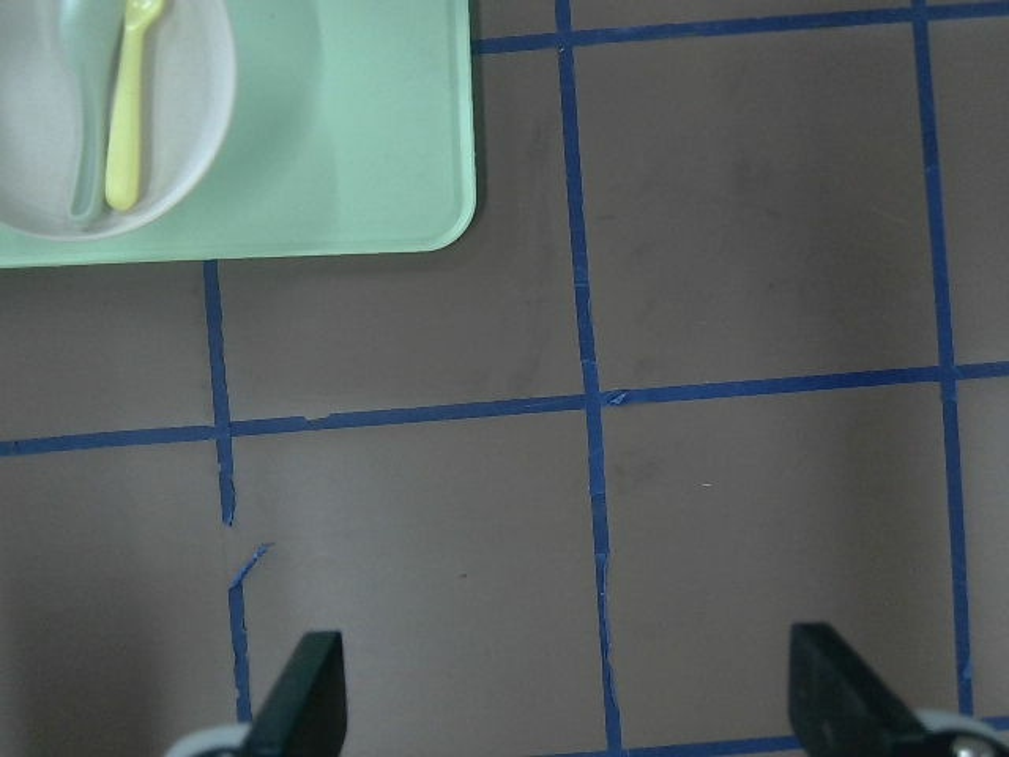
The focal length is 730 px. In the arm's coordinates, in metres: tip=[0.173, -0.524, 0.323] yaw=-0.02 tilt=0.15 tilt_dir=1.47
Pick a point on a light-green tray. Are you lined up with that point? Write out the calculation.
Light-green tray: pixel (344, 158)
Where the gripper would land: (525, 493)
Error right in the picture ≈ -0.114 m
Error up in the picture ≈ 0.222 m
Picture right, in the arm's axes = (cos(yaw), sin(yaw)) = (cos(-0.02), sin(-0.02)) = (1.000, -0.020)
Picture up, in the arm's axes = (-sin(yaw), cos(yaw)) = (0.020, 1.000)
Move = error right × picture right + error up × picture up = -0.114 × (1.000, -0.020) + 0.222 × (0.020, 1.000) = (-0.110, 0.224) m
Goal = tip + move = (0.173, -0.524) + (-0.110, 0.224) = (0.063, -0.300) m
Length of the move = √((-0.110)² + 0.224²) = 0.250 m
Lined up (within 0.02 m)? 0.250 ≥ 0.02, so no
